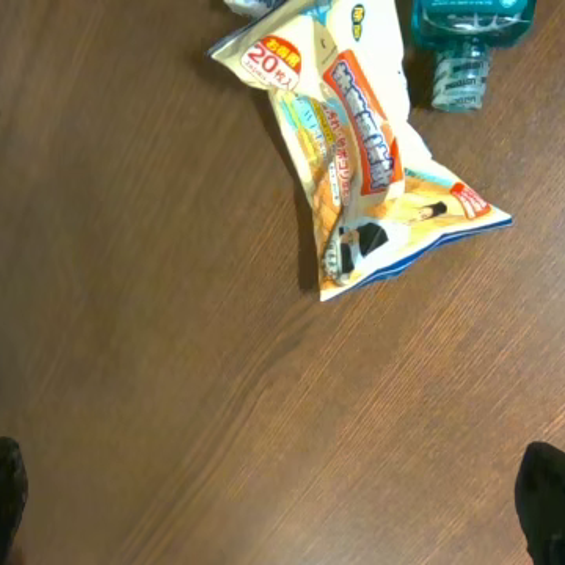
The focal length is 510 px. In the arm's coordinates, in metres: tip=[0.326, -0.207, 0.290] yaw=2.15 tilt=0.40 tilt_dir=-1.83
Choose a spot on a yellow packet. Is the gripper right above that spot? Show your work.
Yellow packet: pixel (316, 54)
Spot straight below the gripper: (376, 285)
Error right in the picture ~ -0.038 m
Error up in the picture ~ 0.142 m
Picture right, in the arm's axes = (cos(yaw), sin(yaw)) = (cos(2.15), sin(2.15)) = (-0.547, 0.837)
Picture up, in the arm's axes = (-sin(yaw), cos(yaw)) = (-0.837, -0.547)
Move = error right * picture right + error up * picture up = -0.038 * (-0.547, 0.837) + 0.142 * (-0.837, -0.547) = (-0.098, -0.109) m
New position = tip + move = (0.326, -0.207) + (-0.098, -0.109) = (0.228, -0.316) m
Distance to move = sqrt((-0.098)**2 + (-0.109)**2) = 0.147 m
Lined up (within 0.02 m)? 0.147 >= 0.02, so no
